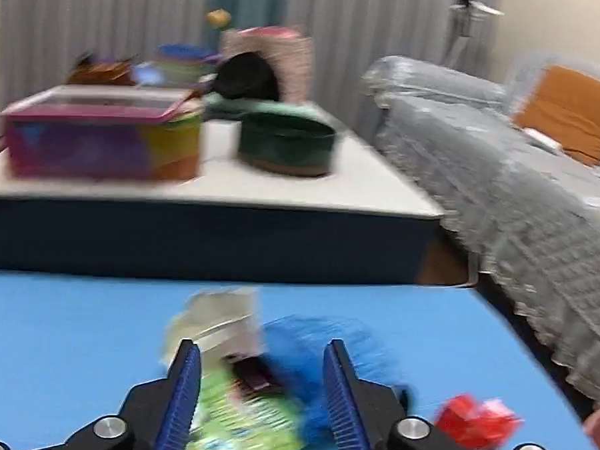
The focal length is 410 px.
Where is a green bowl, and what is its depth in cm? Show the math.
Location: (283, 143)
Edges: (240, 134), (333, 148)
Size in the image = √((333 − 240)² + (148 − 134)²) = 94 px
Actual size ≈ 12.2 cm
Distance from the camera = focal length × actual size ÷ size in the image = 410 × 12.2 ÷ 94 = 53.2 cm
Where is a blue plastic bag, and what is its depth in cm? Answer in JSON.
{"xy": [295, 341], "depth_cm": 29.1}
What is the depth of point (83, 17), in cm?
178.0
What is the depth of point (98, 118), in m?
0.385
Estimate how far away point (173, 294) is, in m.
0.438
